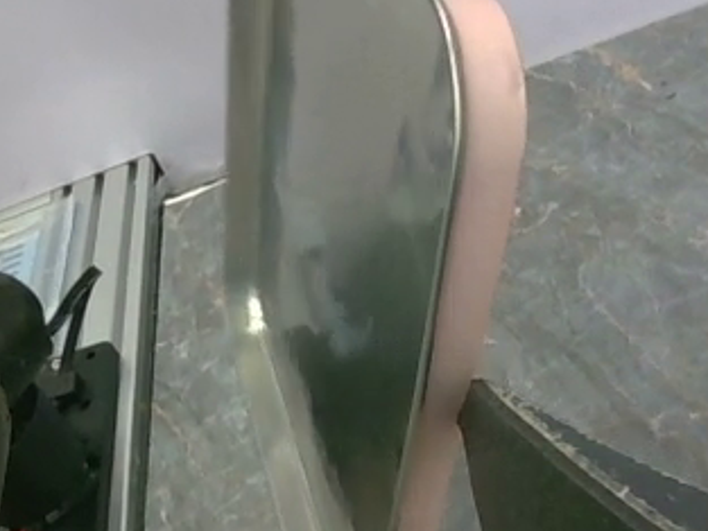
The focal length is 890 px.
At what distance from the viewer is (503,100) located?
13.1cm

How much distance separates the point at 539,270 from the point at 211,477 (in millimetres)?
200

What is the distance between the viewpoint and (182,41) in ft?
2.091

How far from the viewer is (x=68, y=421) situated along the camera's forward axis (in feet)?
1.591

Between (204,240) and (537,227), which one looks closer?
(537,227)

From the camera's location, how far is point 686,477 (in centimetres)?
36.6

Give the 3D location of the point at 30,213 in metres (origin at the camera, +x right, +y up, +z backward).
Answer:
(-0.260, 0.042, -0.688)

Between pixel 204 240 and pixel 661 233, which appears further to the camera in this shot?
pixel 204 240

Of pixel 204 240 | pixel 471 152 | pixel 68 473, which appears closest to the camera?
pixel 471 152

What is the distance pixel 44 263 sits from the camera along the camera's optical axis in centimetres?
62.9

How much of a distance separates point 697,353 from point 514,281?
0.327 ft

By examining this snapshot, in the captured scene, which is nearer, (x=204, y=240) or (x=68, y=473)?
(x=68, y=473)

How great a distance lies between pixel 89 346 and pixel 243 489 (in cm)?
16.2

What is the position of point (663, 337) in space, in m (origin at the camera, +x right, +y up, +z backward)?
(0.140, -0.033, -0.419)

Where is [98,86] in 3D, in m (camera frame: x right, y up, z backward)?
(-0.192, 0.135, -0.650)

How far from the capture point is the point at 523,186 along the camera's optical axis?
0.527 metres

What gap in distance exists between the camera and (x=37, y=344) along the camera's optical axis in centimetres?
38.9

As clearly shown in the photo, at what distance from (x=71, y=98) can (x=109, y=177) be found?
0.071m

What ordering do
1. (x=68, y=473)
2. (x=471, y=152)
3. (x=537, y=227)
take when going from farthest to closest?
(x=537, y=227), (x=68, y=473), (x=471, y=152)

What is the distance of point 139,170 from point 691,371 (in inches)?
17.30

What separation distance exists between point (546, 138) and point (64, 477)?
34.1cm

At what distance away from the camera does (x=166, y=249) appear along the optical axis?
1.953 feet

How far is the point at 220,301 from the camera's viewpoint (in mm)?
537
